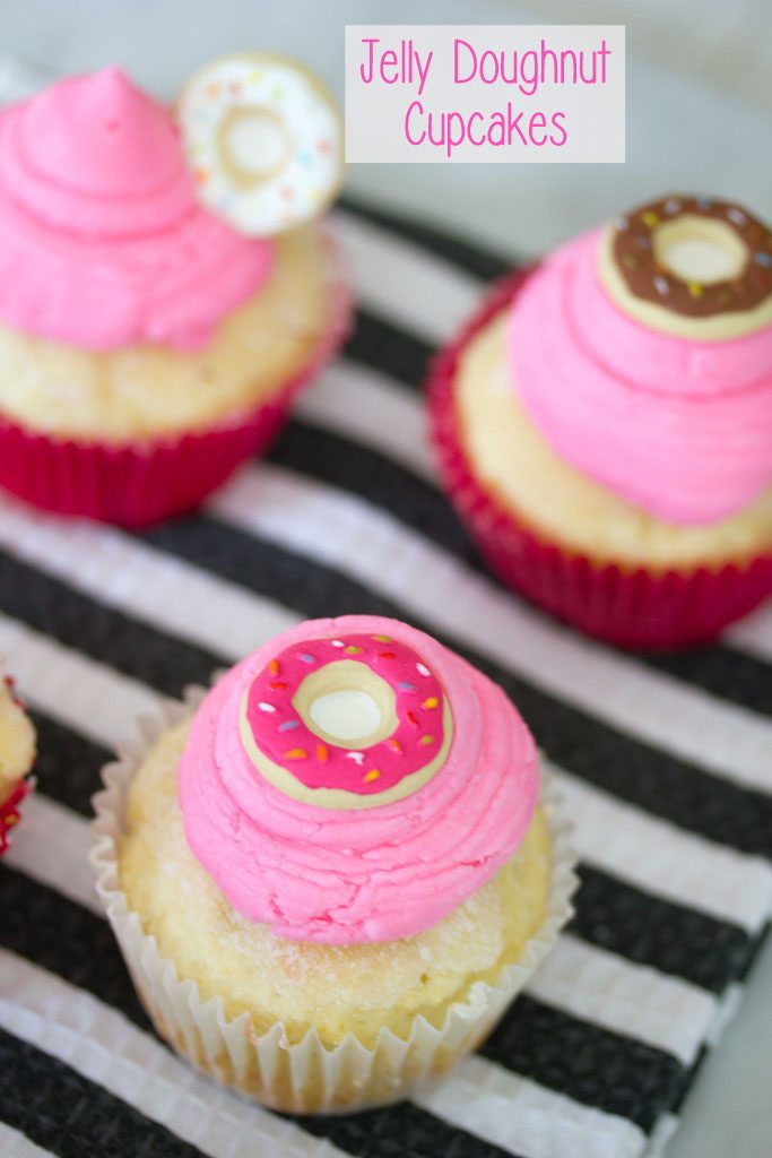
**Question:** how much further is the white iced donut topper at column 260, row 140 than the mini donut topper at column 346, row 722 from the cam
**Answer:** Approx. 8.2 cm

**Question:** Is it the surface at column 194, row 111 or the pleated cupcake wrapper at column 309, row 1056 that's closer to the camera?
**Answer:** The pleated cupcake wrapper at column 309, row 1056

**Question:** Next: the surface at column 71, row 663 or the cupcake at column 331, row 866, which is closer to the camera?
**Answer:** The cupcake at column 331, row 866

**Question:** Work out how far the pleated cupcake wrapper at column 309, row 1056 is from the white iced donut topper at column 260, row 140.
**Answer:** Approx. 16.6 cm

**Question:** the depth at the surface at column 58, row 953?
**Answer:** Approx. 36.7 cm

**Question:** Tell me the distance from the camera to the surface at column 218, row 215.
**Answer:** Approx. 39.8 cm

